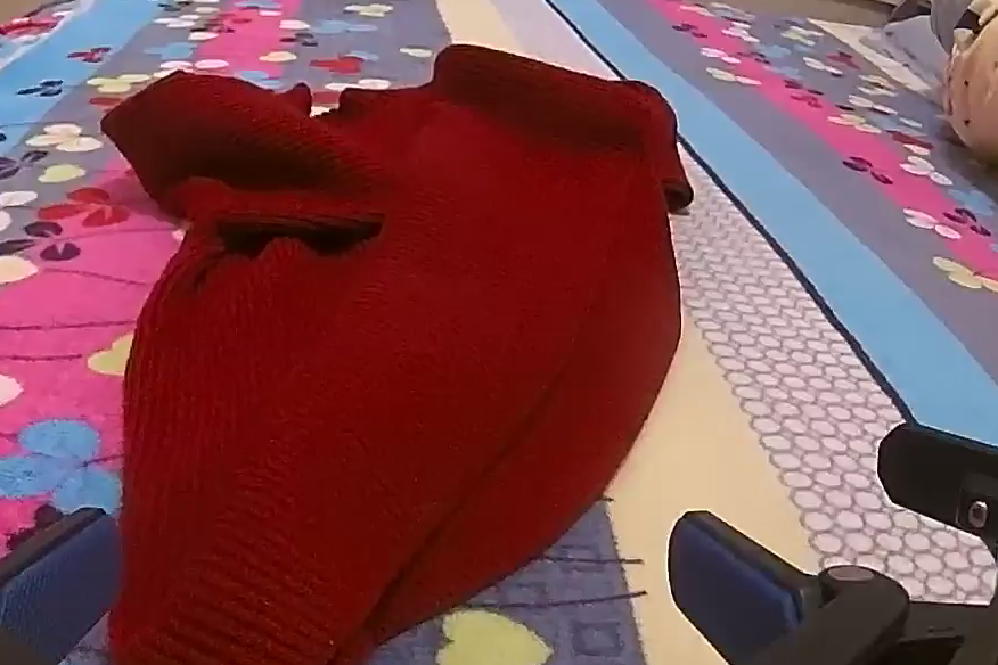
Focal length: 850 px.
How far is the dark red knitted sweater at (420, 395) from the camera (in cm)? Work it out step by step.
Physical size ≈ 26.1 cm
Edges: (122, 397), (659, 394)
Size in pixels = √((659 - 122)² + (397 - 394)²) = 537 px
Distance = focal length × physical size / size in pixels = 850 × 26.1 / 537 = 41.3 cm
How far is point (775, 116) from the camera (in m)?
0.949
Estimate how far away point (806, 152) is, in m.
0.846
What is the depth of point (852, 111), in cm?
103.0
